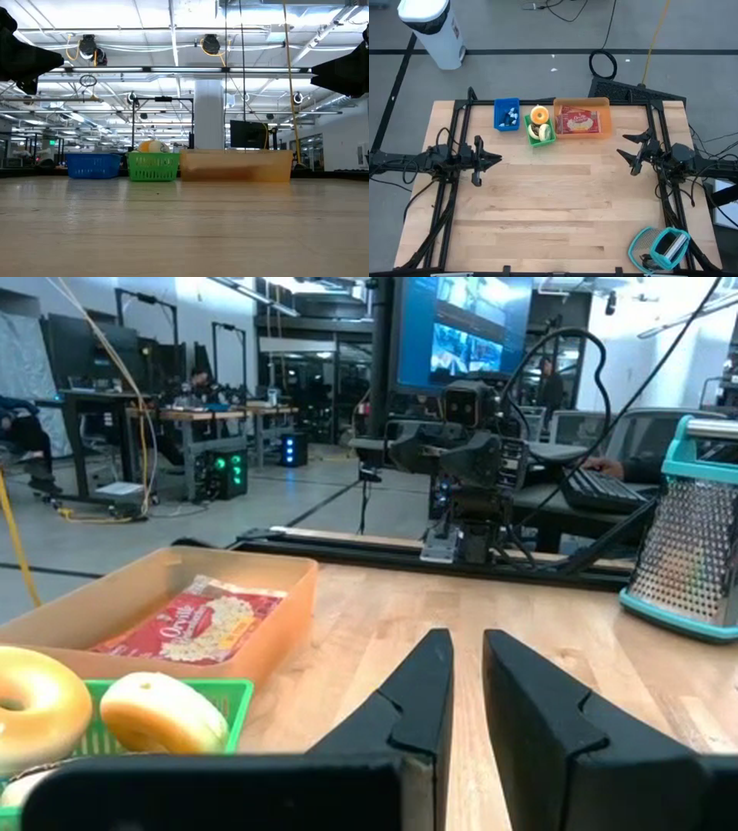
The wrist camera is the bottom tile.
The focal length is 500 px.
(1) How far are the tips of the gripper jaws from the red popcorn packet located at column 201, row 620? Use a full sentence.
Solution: The Euclidean distance from the gripper fingertips to the red popcorn packet located at column 201, row 620 is 41 centimetres.
